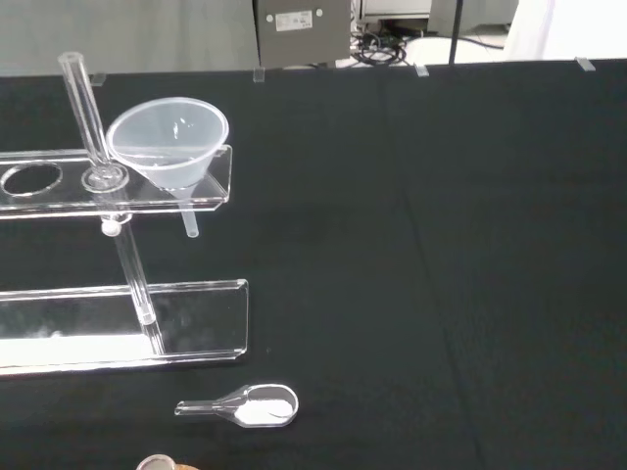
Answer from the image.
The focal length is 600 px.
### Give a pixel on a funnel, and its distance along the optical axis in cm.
(168, 143), 49.3 cm

